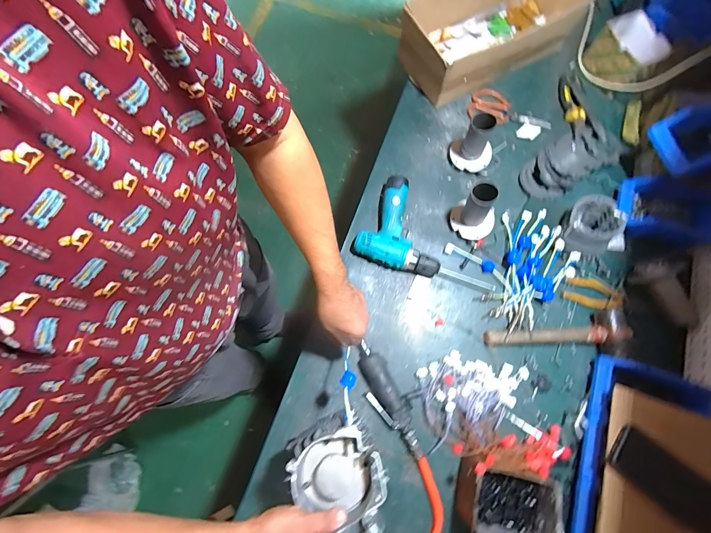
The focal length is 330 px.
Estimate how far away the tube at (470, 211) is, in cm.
72.2
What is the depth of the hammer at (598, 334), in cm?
67.4
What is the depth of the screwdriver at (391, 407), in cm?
63.6
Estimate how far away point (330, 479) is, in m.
0.427
